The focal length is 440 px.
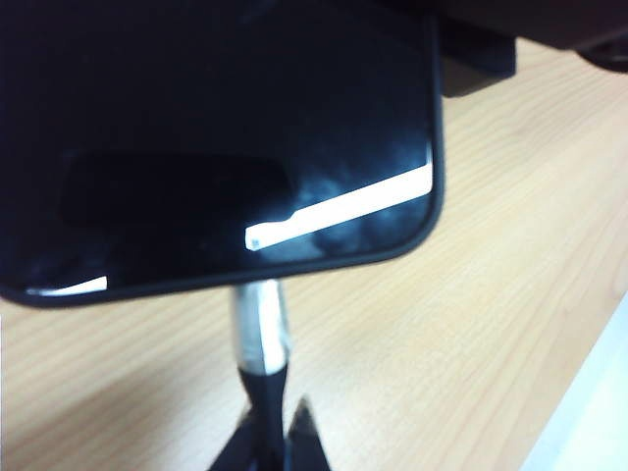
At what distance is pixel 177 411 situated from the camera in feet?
0.44

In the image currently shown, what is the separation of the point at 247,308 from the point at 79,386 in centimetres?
7.5

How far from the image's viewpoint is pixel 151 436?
129 millimetres

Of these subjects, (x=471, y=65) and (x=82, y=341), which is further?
(x=82, y=341)

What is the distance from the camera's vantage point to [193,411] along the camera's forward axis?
13.7 centimetres

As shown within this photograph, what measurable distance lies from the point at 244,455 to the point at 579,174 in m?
0.34

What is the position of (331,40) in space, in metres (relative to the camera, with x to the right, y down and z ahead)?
(0.001, -0.032, 0.074)

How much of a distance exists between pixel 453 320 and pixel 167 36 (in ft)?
0.60

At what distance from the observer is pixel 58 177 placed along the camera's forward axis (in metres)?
0.07

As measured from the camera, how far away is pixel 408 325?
7.68 inches

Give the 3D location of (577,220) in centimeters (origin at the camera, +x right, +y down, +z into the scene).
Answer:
(17.5, -1.1, 30.8)

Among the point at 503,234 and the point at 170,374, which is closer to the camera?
the point at 170,374

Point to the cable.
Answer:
[260,330]

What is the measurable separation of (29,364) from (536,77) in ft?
1.19

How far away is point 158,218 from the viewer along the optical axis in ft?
0.22

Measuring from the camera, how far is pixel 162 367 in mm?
136

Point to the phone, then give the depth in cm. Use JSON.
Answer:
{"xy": [215, 138], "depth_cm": 6.9}

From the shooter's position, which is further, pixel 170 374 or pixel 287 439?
pixel 170 374

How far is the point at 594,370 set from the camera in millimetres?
263
